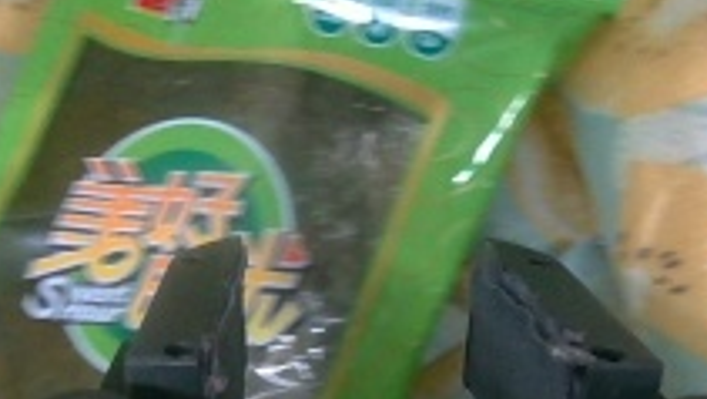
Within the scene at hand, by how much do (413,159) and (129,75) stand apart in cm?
6.2

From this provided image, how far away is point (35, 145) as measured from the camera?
148 mm

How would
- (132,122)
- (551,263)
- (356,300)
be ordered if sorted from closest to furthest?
(551,263)
(356,300)
(132,122)

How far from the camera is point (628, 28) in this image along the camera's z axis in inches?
4.74

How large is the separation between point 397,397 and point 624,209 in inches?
1.73

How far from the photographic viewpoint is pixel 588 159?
0.119 meters

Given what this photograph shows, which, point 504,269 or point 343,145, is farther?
point 343,145

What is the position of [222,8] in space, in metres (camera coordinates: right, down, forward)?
(-0.026, -0.037, 0.143)

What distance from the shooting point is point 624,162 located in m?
0.109

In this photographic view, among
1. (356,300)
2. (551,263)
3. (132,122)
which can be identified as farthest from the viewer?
(132,122)

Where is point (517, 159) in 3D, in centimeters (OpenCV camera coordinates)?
(2.9, -0.7, 13.5)

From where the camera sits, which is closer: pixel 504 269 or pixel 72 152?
pixel 504 269

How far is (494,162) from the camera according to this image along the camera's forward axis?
122mm

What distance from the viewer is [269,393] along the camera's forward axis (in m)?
0.119

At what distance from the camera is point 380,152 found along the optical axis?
0.127m

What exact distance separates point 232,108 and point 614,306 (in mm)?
76

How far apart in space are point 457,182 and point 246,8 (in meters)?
0.054

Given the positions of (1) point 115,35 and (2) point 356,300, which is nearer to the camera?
(2) point 356,300

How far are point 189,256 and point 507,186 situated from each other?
0.062 meters

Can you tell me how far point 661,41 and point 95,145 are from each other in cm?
10.2

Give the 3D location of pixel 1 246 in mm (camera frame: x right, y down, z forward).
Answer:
(-72, 9, 143)

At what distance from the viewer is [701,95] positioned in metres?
0.104

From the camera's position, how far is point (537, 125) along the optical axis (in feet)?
0.441
